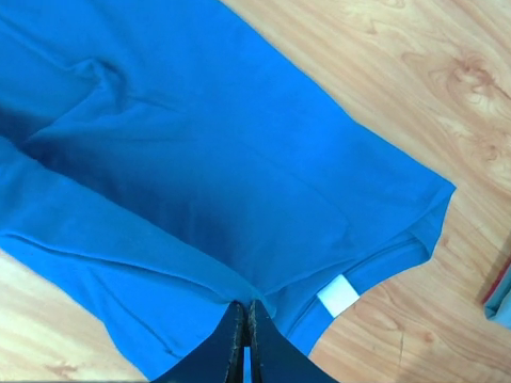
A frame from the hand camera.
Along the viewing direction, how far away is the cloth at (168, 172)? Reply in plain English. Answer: The cloth at (168, 172) lies at roughly 28 cm from the camera.
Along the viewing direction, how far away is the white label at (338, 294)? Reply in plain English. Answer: From the look of it, the white label at (338, 294) is 32 cm from the camera.
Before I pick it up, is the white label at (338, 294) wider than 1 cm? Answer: yep
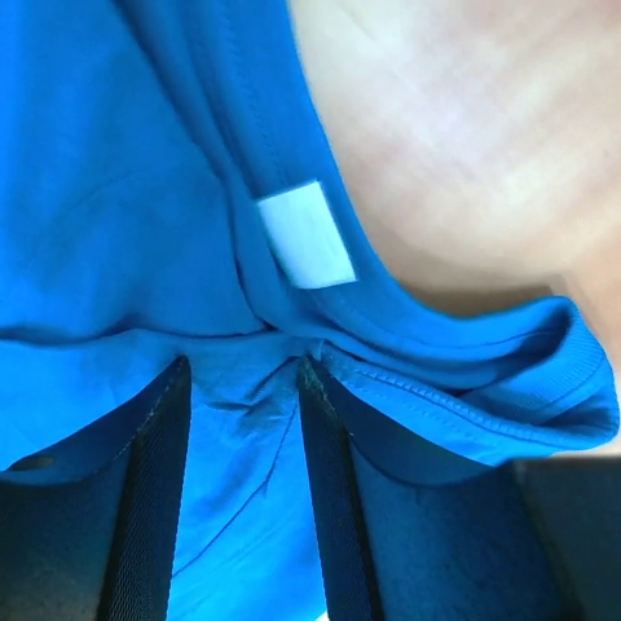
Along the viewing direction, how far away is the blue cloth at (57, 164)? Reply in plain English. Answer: The blue cloth at (57, 164) lies at roughly 13 cm from the camera.
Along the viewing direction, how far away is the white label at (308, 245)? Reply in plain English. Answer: From the look of it, the white label at (308, 245) is 13 cm from the camera.
